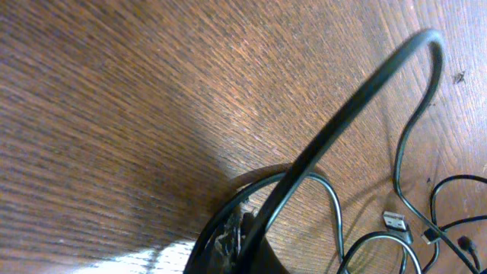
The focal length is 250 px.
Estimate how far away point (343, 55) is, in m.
0.106
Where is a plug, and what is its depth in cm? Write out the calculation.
Location: (394, 220)
Endpoints: (383, 215), (411, 233)
Apparent span = sqrt((411 - 383)^2 + (233 - 215)^2) = 33 px
Real span: about 2.3 cm
Depth = focal length * real span / apparent span = 250 * 2.3 / 33 = 17.4 cm
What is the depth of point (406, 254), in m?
0.217
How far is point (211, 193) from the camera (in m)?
0.089
